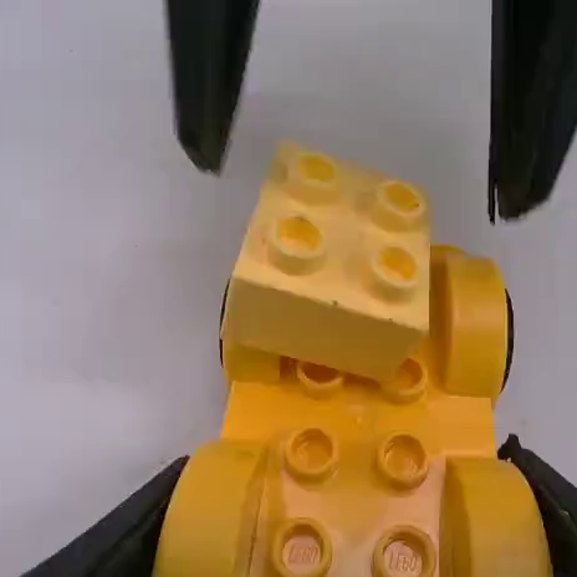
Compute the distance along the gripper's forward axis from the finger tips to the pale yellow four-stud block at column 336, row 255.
Something like 7 millimetres.

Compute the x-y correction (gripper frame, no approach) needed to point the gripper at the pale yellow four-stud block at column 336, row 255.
You'd move 3 millimetres left and 44 millimetres up.

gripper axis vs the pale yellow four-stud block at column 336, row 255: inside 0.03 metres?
No

